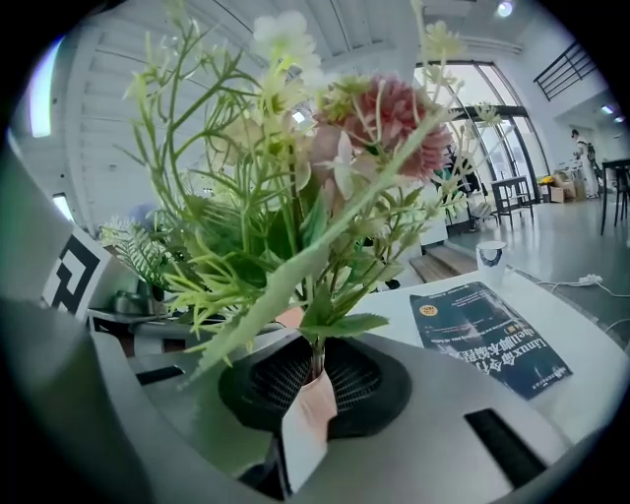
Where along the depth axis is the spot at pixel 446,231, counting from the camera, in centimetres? 214.8 cm
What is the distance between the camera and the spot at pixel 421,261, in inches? 85.0 in
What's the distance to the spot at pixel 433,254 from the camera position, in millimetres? 2122 mm
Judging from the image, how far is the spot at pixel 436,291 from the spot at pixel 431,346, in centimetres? 17.4 cm
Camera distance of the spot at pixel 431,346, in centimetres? 15.2 cm
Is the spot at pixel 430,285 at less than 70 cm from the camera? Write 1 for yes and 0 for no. 1
